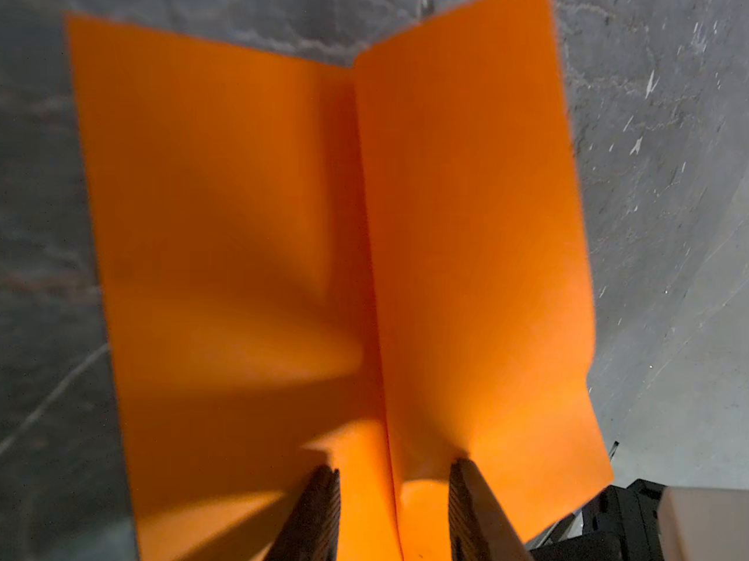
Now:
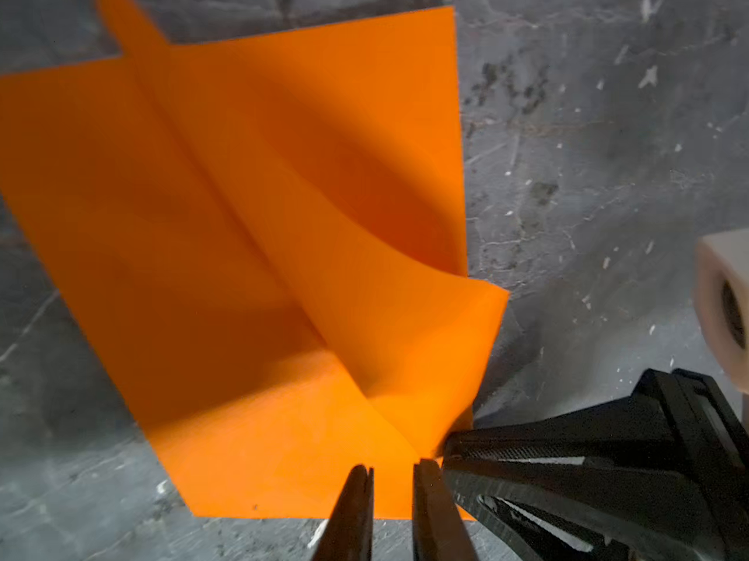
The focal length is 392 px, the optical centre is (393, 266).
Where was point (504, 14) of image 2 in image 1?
[575, 71]
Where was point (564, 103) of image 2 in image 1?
[588, 161]
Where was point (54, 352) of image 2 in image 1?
[68, 445]
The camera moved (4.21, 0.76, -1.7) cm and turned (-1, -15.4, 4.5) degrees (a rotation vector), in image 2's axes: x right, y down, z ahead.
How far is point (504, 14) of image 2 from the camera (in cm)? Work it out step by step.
Same point in image 1: (575, 71)
Lens distortion: small, but non-square pixels can throw off triangulation
Depth ~ 10.7 cm
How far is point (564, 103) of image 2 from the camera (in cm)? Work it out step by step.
Same point in image 1: (588, 161)
Lens distortion: small, but non-square pixels can throw off triangulation
Depth ~ 13.1 cm
